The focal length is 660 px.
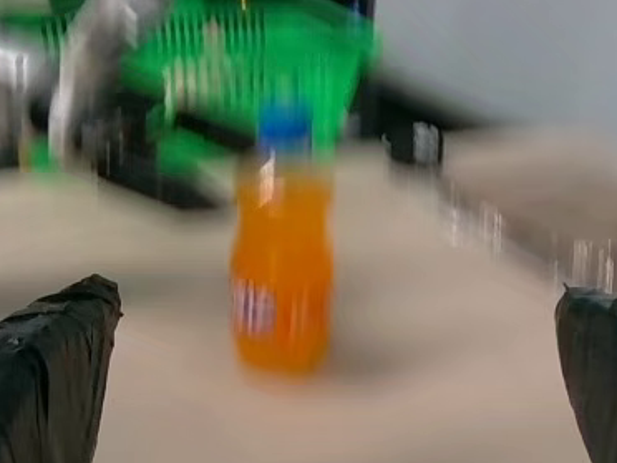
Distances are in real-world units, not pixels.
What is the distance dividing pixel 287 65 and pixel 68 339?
2.006ft

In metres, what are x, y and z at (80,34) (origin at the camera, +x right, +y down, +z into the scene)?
(-0.120, -0.104, 0.337)

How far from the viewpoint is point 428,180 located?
63.4cm

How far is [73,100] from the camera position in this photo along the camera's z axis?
0.347 meters

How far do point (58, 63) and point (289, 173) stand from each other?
0.145m

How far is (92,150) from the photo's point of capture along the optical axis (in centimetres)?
35.3

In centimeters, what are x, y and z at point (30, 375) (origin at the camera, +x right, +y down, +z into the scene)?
(-3.0, 1.6, 6.8)

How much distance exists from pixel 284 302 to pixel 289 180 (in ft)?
0.220

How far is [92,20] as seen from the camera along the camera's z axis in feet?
1.096

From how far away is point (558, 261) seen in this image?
1.525 ft

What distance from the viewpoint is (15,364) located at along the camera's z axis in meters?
0.068

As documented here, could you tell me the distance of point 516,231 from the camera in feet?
1.625

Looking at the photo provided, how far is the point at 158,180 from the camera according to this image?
364mm

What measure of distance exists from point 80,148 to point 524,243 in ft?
1.047

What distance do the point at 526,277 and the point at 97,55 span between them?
1.082ft

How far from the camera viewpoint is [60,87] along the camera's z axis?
0.352 m

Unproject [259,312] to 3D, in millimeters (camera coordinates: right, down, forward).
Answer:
(-27, 45, 358)
